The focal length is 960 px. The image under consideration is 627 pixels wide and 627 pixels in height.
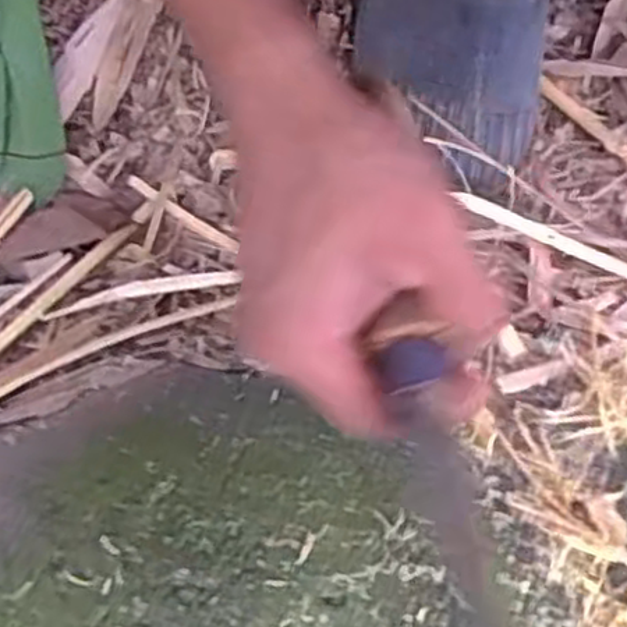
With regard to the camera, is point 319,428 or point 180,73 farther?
point 180,73

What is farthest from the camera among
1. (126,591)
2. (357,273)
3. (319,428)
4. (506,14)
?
(506,14)

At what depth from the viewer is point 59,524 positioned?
403mm

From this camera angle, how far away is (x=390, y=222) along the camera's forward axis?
0.30 meters

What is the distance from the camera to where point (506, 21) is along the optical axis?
0.49 m

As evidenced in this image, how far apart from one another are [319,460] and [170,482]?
0.206 ft

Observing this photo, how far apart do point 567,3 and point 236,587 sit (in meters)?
0.38

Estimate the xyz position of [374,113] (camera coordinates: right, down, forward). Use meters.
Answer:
(0.020, -0.066, 0.308)

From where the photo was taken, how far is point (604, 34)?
53.2 cm

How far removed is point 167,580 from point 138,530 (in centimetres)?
2.6

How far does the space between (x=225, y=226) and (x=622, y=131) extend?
0.23 m

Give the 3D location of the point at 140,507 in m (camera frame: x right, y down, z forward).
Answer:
(-0.069, 0.076, 0.399)

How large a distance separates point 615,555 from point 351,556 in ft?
0.35

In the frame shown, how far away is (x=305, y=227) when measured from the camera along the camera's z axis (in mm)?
300

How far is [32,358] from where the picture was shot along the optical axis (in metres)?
0.49

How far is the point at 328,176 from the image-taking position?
29.7 cm

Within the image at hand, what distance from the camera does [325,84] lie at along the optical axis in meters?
0.31

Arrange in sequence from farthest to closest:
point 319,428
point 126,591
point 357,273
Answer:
point 319,428, point 126,591, point 357,273

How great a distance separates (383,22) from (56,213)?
208mm

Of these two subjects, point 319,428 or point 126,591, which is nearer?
point 126,591

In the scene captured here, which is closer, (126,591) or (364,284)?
(364,284)

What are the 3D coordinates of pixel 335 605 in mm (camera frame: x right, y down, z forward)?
(9, 107, 375)

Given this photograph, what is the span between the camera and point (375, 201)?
29.7 cm
